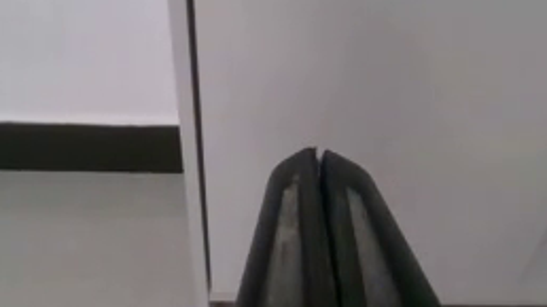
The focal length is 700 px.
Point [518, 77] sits 349 mm from the camera.
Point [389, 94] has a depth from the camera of 354 mm.
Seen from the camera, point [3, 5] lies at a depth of 596 mm.
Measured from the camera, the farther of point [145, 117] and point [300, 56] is point [145, 117].
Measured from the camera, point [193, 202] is 401 mm away.
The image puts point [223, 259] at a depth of 445 mm.
